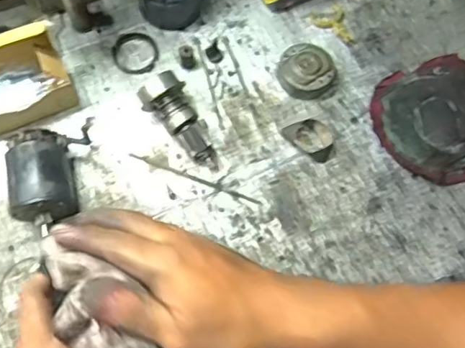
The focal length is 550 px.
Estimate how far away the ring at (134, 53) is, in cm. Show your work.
Edges: (110, 53), (159, 53)
Actual size ≈ 6.8 cm
Apparent size = 159 - 110 = 49 px
Distance from the camera = focal length · actual size / apparent size = 550 · 6.8 / 49 = 76.3 cm
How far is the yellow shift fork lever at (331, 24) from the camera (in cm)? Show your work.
Edges: (333, 5), (349, 45)
Actual size ≈ 6.2 cm
Apparent size = √((349 - 333)² + (45 - 5)²) = 43 px
Distance from the camera = focal length · actual size / apparent size = 550 · 6.2 / 43 = 79.3 cm
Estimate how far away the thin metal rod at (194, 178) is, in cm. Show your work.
Edges: (129, 153), (260, 204)
Actual size ≈ 17.7 cm
Apparent size = √((260 - 129)² + (204 - 153)²) = 141 px
Distance from the camera = focal length · actual size / apparent size = 550 · 17.7 / 141 = 69.0 cm
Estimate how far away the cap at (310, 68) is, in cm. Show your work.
Edges: (275, 71), (337, 71)
Actual size ≈ 8.4 cm
Apparent size = 337 - 275 = 62 px
Distance from the camera = focal length · actual size / apparent size = 550 · 8.4 / 62 = 74.5 cm
